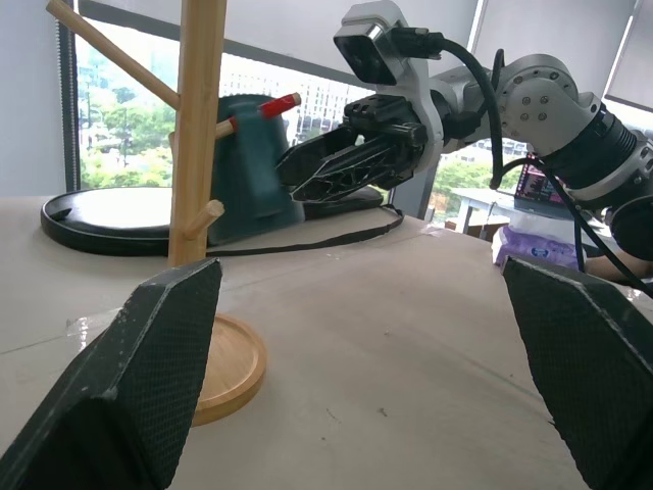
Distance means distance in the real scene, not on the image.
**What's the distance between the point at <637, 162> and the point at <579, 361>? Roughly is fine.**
Around 33 cm, point to point.

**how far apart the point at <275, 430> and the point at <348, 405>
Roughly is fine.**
approx 5 cm

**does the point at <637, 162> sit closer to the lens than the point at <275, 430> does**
no

